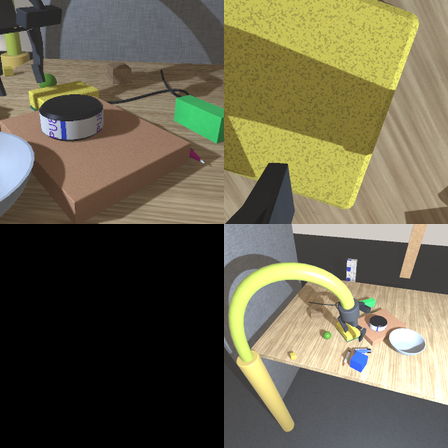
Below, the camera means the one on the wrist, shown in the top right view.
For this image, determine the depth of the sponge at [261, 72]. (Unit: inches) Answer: 5.0 in
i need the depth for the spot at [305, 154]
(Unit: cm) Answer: 13.1 cm
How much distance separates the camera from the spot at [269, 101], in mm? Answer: 128 mm
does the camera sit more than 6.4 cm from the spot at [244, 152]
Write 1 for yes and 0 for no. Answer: 1
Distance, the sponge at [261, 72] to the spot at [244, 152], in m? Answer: 0.029 m
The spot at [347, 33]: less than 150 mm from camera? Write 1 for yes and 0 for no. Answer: 1
